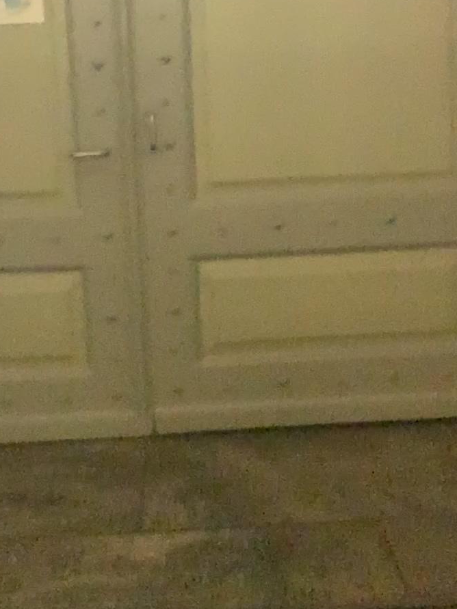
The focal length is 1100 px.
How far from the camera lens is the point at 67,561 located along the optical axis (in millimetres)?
3179

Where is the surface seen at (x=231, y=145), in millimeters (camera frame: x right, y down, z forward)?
(12, -562, 3876)

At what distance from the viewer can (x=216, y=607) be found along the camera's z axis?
9.62 feet

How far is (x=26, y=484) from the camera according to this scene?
369 cm

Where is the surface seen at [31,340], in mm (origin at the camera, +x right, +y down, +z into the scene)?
(-712, 128, 4023)

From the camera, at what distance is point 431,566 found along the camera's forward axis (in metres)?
3.09

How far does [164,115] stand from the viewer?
12.6 ft

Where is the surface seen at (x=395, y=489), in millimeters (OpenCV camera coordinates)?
(520, 568, 3552)

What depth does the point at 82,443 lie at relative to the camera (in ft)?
13.2

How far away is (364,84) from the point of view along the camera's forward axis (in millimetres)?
3841

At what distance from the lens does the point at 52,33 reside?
374cm

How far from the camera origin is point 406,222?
398cm
